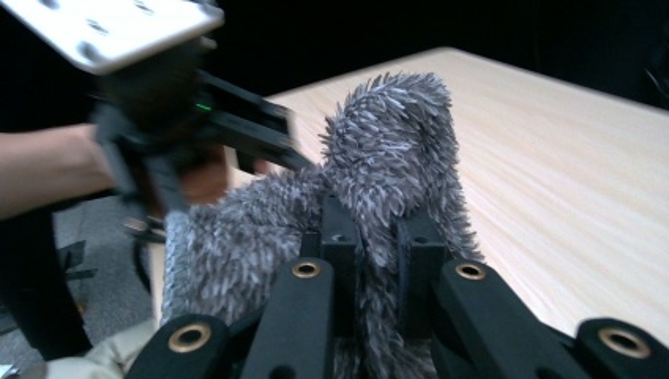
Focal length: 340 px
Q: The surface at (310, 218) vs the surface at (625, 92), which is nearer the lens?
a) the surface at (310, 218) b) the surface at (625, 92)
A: a
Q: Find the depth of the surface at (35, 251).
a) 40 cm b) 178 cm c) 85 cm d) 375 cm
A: a
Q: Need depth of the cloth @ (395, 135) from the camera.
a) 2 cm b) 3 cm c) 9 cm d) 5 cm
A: c
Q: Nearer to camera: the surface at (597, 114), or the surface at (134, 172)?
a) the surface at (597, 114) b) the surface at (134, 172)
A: b
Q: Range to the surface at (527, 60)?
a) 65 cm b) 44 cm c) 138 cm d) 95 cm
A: c
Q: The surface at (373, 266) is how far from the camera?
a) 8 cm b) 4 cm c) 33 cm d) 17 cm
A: a
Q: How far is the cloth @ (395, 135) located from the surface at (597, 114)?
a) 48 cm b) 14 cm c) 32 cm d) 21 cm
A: a
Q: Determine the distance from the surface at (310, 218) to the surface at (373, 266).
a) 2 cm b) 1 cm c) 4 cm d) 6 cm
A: a
